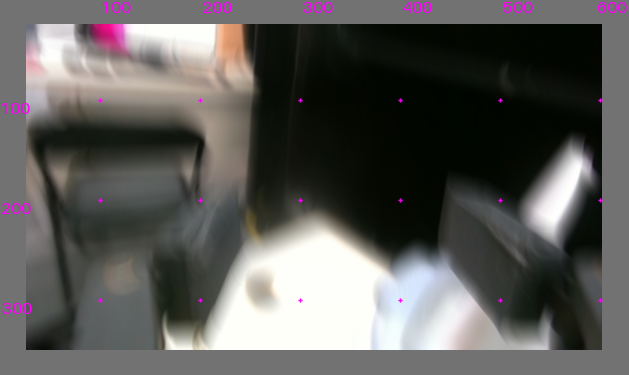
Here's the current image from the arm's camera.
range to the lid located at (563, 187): 6.9 inches
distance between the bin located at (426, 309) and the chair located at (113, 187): 45.2 inches
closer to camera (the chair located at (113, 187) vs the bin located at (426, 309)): the bin
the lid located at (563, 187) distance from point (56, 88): 55.4 inches
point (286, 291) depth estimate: 20.1 inches
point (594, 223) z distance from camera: 36.1 inches
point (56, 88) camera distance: 40.7 inches
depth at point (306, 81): 59.9 inches
